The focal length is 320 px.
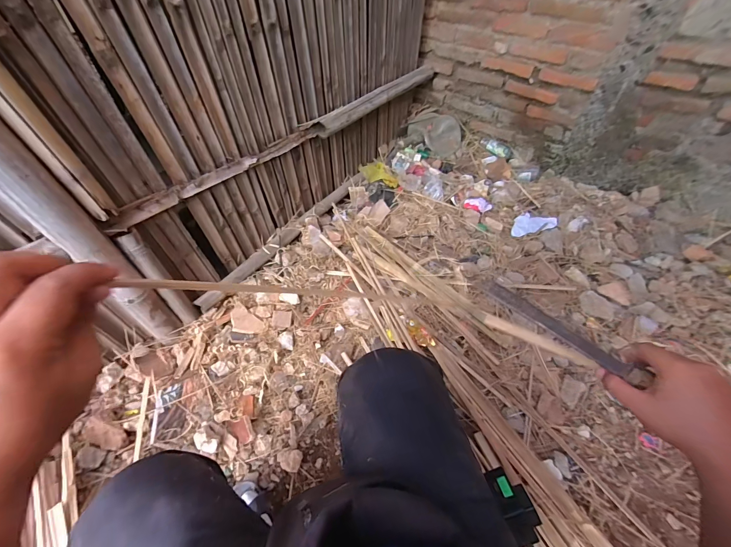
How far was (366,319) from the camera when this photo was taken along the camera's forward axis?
3.223ft

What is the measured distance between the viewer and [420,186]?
1371 millimetres

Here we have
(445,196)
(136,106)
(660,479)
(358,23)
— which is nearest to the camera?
(136,106)

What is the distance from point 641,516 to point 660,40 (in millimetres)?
1433

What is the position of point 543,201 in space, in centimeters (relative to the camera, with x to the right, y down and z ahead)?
(72.1, -29.1, 131.6)

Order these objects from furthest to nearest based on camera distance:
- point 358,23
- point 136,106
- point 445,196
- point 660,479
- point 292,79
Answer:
point 445,196 > point 358,23 > point 292,79 > point 660,479 > point 136,106

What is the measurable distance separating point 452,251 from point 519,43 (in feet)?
2.930

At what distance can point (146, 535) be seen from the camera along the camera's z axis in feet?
1.214

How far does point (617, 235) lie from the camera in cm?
119.5

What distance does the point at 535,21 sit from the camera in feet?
4.017

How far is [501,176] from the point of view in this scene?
55.97 inches

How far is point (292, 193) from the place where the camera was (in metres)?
1.123

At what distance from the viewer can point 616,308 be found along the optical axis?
998mm

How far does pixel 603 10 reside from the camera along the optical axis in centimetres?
110.0

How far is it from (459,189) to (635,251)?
25.83 inches

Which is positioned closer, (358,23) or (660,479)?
(660,479)

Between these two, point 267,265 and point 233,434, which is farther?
point 267,265

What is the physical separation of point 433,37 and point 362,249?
3.522 ft

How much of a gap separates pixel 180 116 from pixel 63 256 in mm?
385

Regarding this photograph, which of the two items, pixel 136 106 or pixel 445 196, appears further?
pixel 445 196

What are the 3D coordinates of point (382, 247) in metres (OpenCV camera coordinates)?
(0.059, -0.093, 1.146)

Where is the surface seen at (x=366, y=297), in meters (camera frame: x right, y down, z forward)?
(0.001, 0.077, 1.026)

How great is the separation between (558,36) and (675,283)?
96.8 centimetres
